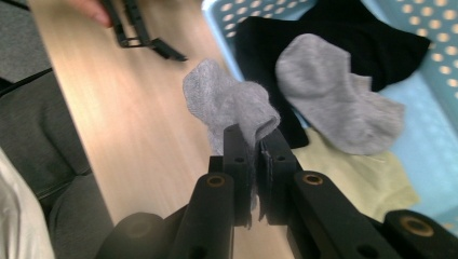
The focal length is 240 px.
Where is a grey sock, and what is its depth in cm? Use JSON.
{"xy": [355, 117], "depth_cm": 23.2}
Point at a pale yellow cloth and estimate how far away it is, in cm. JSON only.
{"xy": [367, 176], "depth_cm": 24.4}
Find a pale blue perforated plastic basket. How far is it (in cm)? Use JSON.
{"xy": [425, 148], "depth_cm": 25.4}
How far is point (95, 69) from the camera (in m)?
0.293
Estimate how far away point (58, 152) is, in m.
0.375
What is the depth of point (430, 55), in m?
0.247
